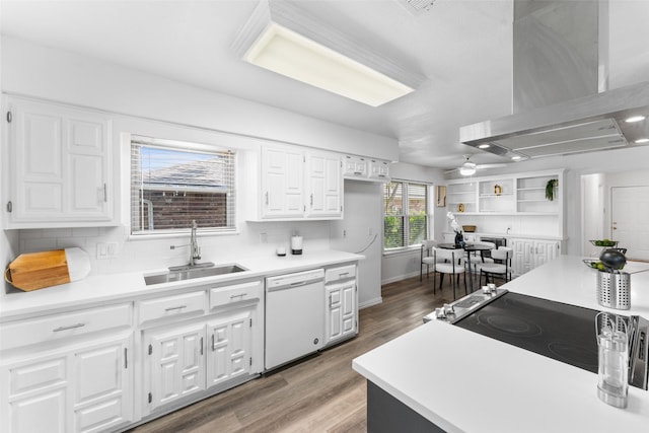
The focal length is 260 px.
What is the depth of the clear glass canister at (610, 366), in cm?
75.9
